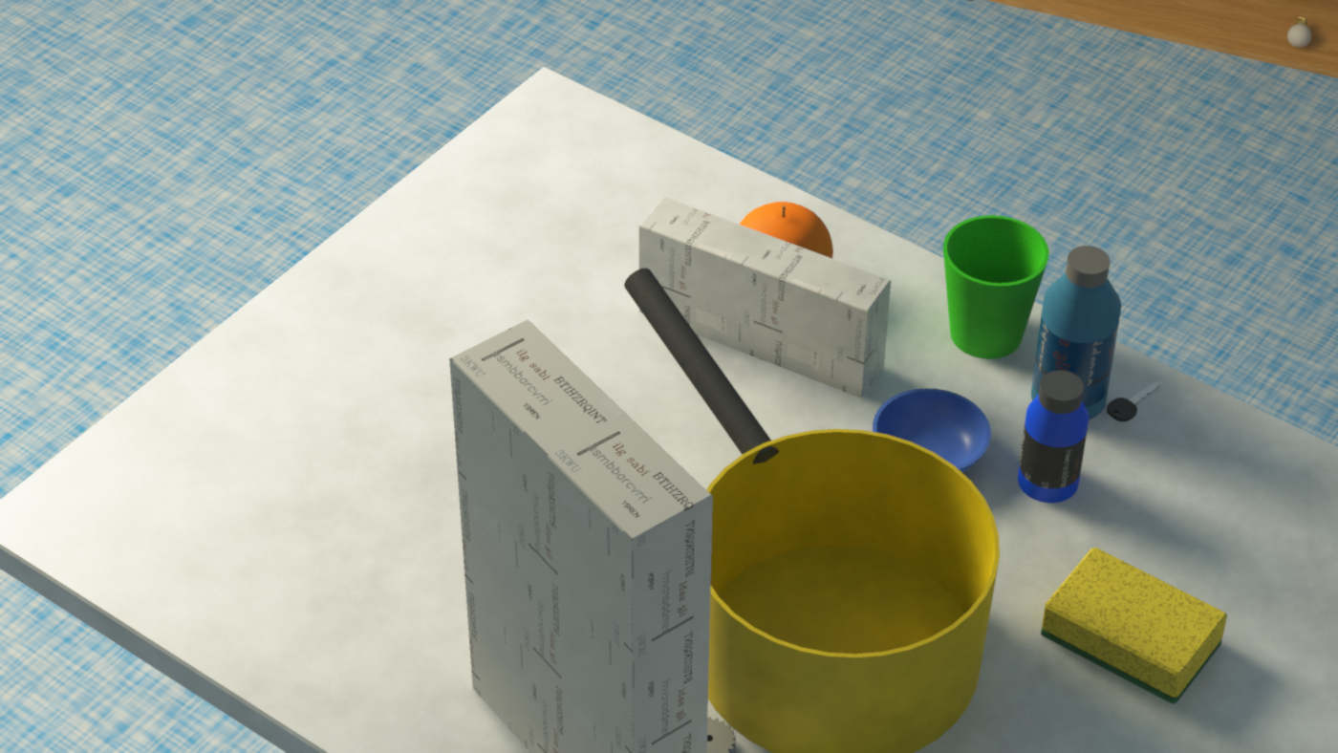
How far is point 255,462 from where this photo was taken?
201.9 cm

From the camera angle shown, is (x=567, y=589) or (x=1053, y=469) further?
(x=1053, y=469)

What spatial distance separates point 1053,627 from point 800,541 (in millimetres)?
187

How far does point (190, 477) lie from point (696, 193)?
48.2 centimetres

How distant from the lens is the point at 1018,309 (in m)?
2.06

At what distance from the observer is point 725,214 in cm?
221.5

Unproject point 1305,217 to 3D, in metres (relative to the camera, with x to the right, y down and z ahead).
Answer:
(0.754, -0.188, 3.309)

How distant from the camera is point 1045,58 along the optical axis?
11.559 feet

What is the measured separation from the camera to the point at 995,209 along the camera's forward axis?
3316 mm

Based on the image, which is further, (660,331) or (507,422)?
(660,331)

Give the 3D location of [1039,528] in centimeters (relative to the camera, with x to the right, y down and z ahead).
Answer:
(26.2, 10.8, 197.6)

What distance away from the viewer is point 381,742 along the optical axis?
1838 millimetres

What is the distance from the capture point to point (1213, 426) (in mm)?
2049

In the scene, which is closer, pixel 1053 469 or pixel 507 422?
pixel 507 422

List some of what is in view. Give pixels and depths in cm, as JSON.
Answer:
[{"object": "cup", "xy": [992, 283], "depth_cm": 203.2}, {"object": "pot", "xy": [835, 575], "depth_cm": 193.8}]

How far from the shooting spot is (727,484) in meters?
1.87

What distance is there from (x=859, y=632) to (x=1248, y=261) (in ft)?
4.88

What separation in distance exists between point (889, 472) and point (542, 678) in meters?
0.30
